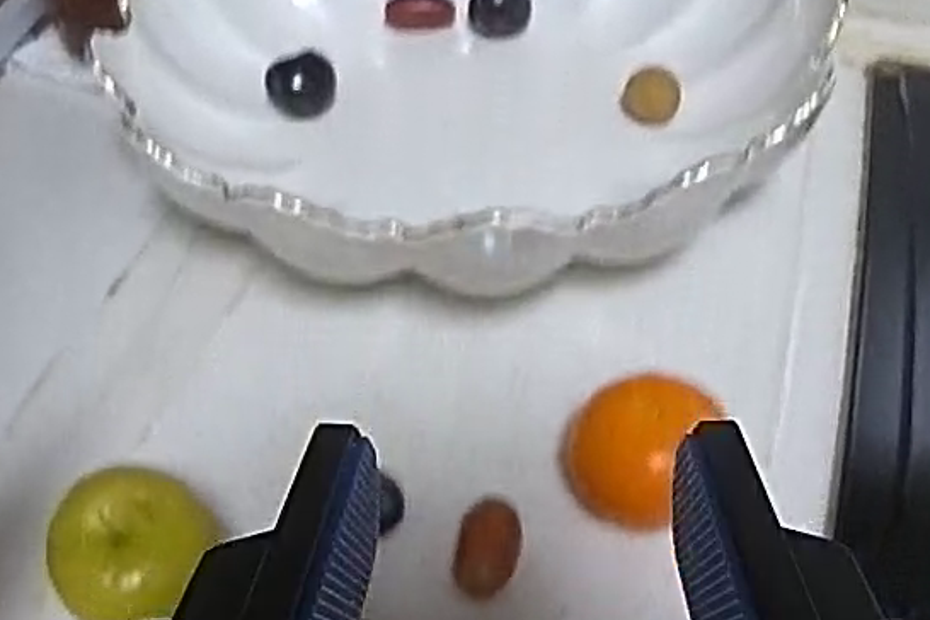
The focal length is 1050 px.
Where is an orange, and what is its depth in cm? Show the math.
Pixel: (641, 450)
Endpoints: (596, 518), (667, 374)
Span in the image = sqrt((667 - 596)**2 + (518 - 374)**2) = 161 px
Real span ~ 4.4 cm
Depth = focal length * real span / span in the image = 1050 * 4.4 / 161 = 28.7 cm
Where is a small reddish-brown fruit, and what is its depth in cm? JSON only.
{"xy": [486, 544], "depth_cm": 26.9}
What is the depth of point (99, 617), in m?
0.232
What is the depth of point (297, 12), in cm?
47.3
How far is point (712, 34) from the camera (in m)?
0.447
